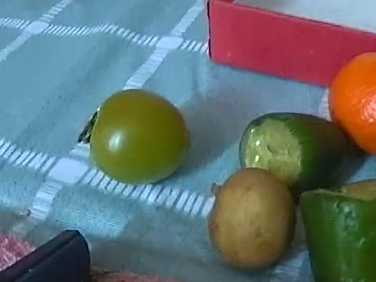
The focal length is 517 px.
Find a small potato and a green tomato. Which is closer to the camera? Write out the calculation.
Small potato: at (252, 217), depth ≈ 14.4 cm
Green tomato: at (138, 136), depth ≈ 17.1 cm
Comparison: 14.4 < 17.1
Closer: small potato
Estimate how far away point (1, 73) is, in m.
0.24
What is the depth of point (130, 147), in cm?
17.0
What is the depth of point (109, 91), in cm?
23.4
